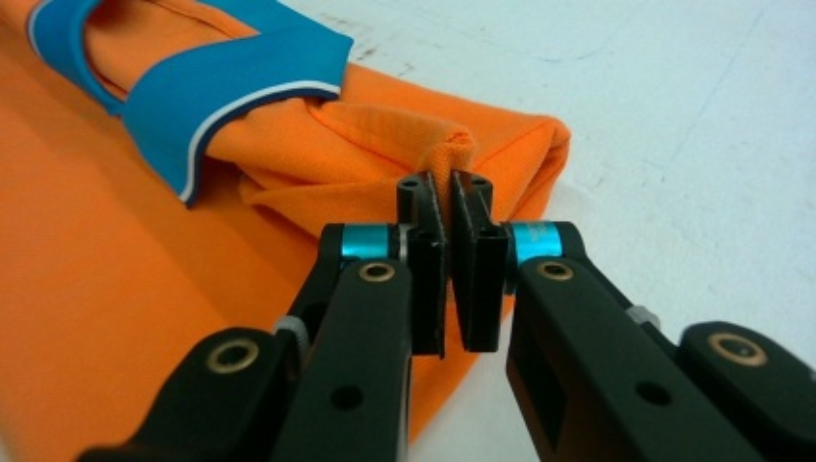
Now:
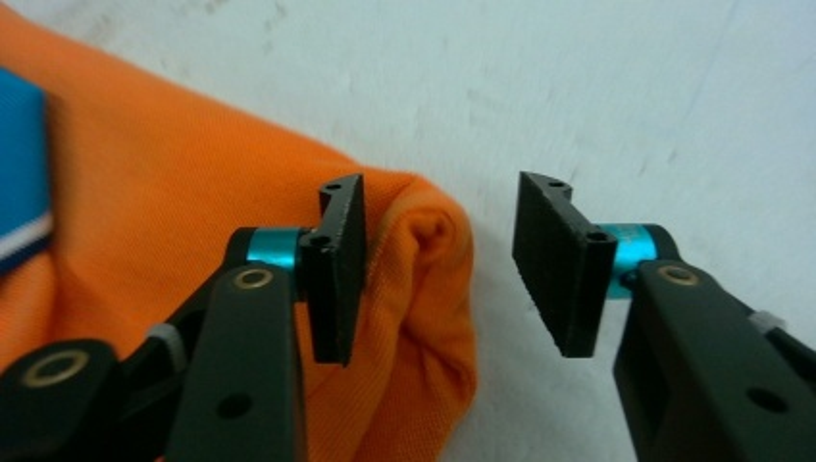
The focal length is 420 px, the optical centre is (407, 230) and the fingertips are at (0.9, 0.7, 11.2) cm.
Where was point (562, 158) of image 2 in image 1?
[594, 171]
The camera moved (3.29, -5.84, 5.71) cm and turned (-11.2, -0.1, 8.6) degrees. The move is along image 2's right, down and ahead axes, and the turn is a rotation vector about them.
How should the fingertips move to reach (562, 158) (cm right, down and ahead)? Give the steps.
Match in image 1: (594, 171)
Lens distortion: small
Corrected for the turn = (594, 171) rotated by (11.2, 0.1, -8.6) degrees = (587, 54)
Parallax in y = 54 − 158 = -104 px
Pixels from centre = 54 − 230 = -176 px
Depth = (focal length × move down − pixels from centre × move ahead) / parallax = (420 × (-5.84) − (-176) × 5.71) / (-104) = (-2452.8 − (-1004.96)) / (-104) = -1447.84 / (-104) = 13.9 cm
Right of the camera = (x − centre x) × depth / focal length = (562 − 407) × 13.9 / 420 = 5.1 cm
Down from the camera = (y − centre y) × depth / focal length = (158 − 230) × 13.9 / 420 = -2.4 cm
From the fingertips = (right, down, depth) − fingertips = (5.1, -2.4, 13.9) − (0.9, 0.7, 11.2) = (4.2, -3.1, 2.7) cm
Between the fingers? no
